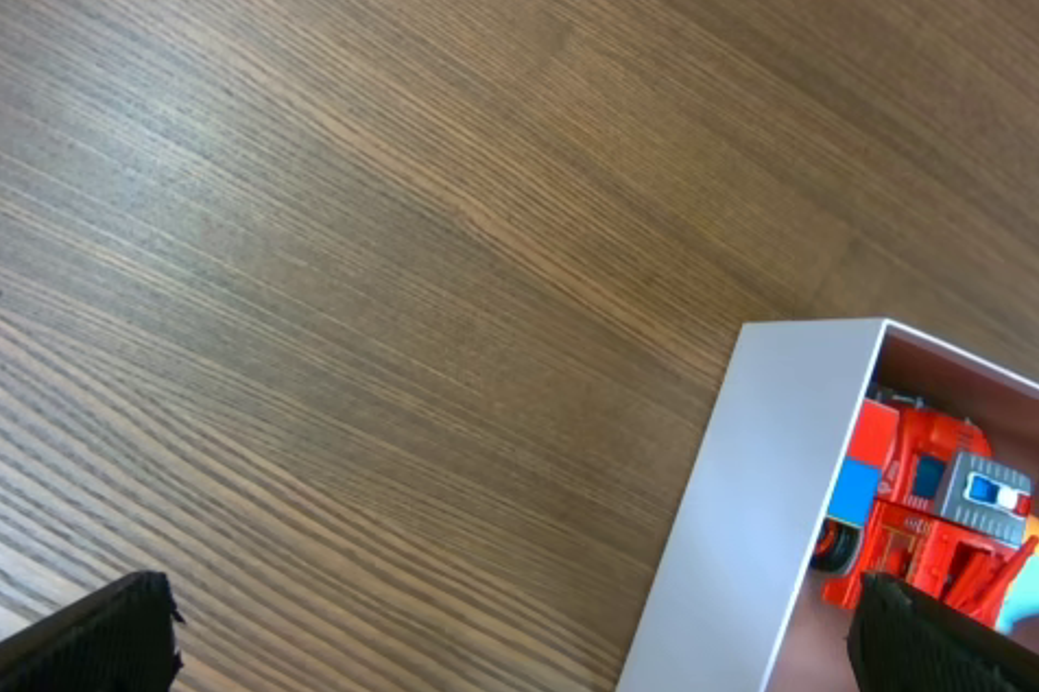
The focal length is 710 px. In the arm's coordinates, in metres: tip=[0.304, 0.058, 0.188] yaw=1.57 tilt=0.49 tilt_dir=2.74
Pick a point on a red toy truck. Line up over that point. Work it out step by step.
Red toy truck: pixel (930, 500)
Going straight down, the gripper lands at: (412, 436)
Gap right in the picture ~ 0.198 m
Gap up in the picture ~ -0.021 m
Picture right, in the arm's axes = (cos(yaw), sin(yaw)) = (cos(1.57), sin(1.57)) = (0.001, 1.000)
Picture up, in the arm's axes = (-sin(yaw), cos(yaw)) = (-1.000, 0.001)
Move = gap right * picture right + gap up * picture up = 0.198 * (0.001, 1.000) + (-0.021) * (-1.000, 0.001) = (0.021, 0.198) m
New position = tip + move = (0.304, 0.058) + (0.021, 0.198) = (0.325, 0.256) m
Distance to move = sqrt(0.021**2 + 0.198**2) = 0.199 m
Lined up already (within 0.02 m)? 0.199 >= 0.02, so no
